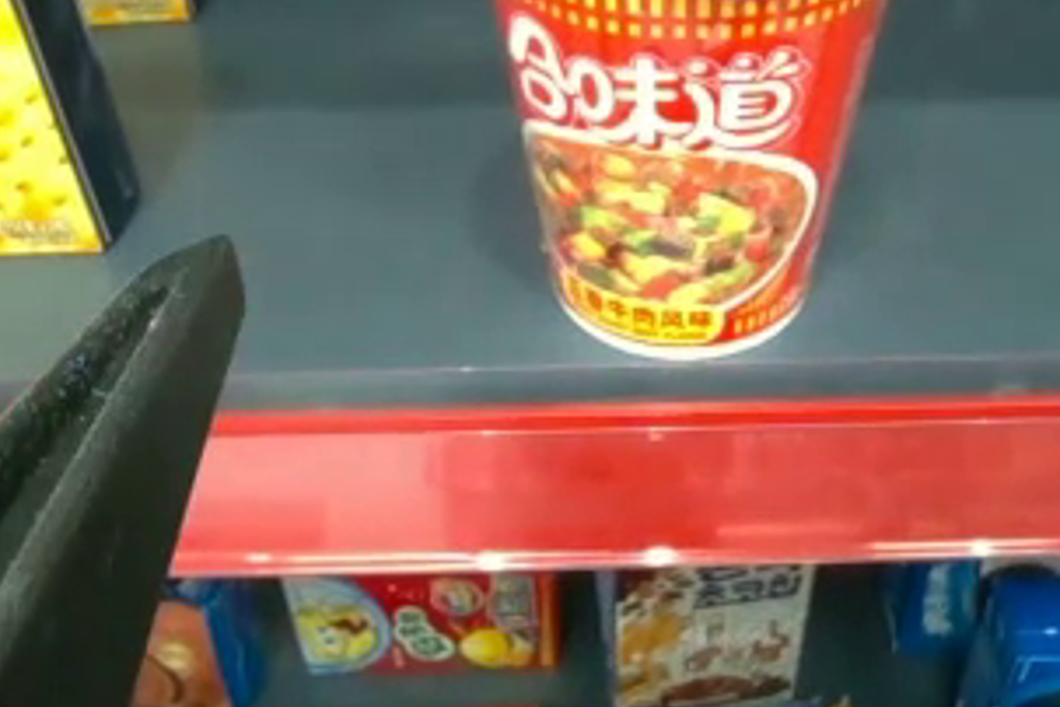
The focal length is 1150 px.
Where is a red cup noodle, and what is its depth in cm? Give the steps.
Pixel: (690, 89)
Edges: (498, 5), (851, 121)
Apparent size = sqrt((851 - 498)^2 + (121 - 5)^2) = 372 px
Actual size ≈ 7.1 cm
Depth = focal length * actual size / apparent size = 1150 * 7.1 / 372 = 21.9 cm
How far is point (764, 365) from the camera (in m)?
0.249
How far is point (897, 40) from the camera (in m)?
0.367
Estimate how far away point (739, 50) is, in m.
0.199
